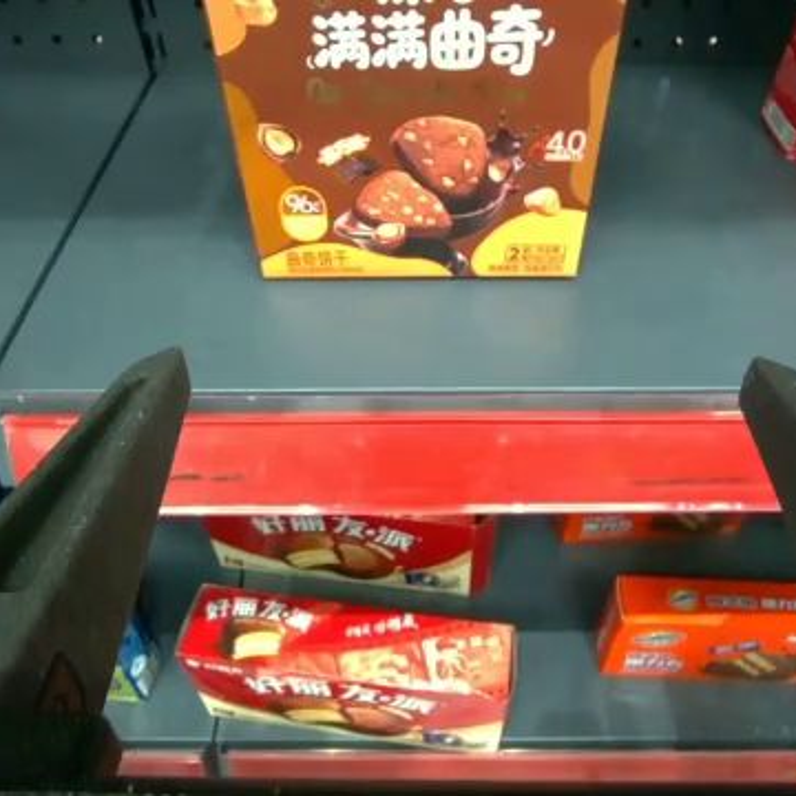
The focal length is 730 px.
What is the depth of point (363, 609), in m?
0.545
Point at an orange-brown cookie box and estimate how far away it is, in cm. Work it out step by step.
Location: (421, 133)
Opposite edges: (233, 139), (600, 139)
Span in the image = 600 - 233 = 367 px
Real span ≈ 13.5 cm
Depth = focal length · real span / span in the image = 730 · 13.5 / 367 = 26.9 cm
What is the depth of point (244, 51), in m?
0.242
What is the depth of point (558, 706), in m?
0.612
